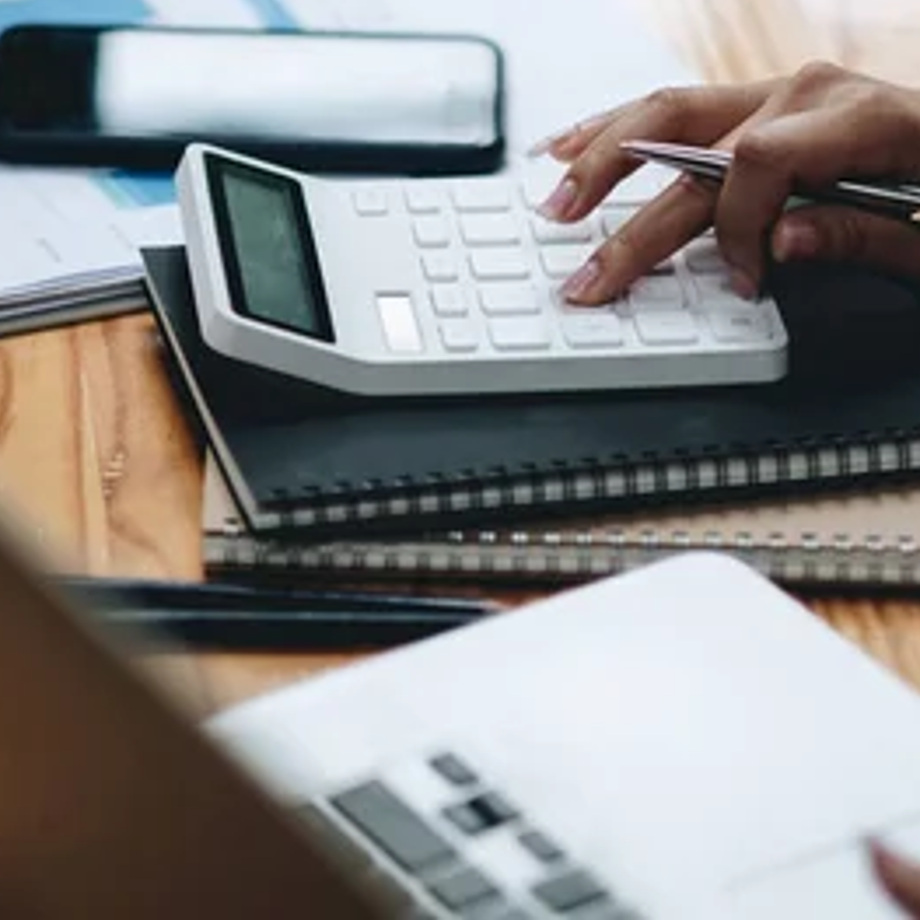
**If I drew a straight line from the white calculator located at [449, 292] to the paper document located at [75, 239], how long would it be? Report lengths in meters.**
roughly 0.122 m

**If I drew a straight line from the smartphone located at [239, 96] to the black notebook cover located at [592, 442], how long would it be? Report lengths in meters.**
roughly 0.199 m

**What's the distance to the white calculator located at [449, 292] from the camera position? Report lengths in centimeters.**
roughly 108.0 cm

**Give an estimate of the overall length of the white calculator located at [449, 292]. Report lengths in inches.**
roughly 6.3 in

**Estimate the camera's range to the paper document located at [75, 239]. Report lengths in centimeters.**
roughly 114.6 cm

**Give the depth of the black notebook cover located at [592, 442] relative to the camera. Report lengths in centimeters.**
roughly 104.3 cm

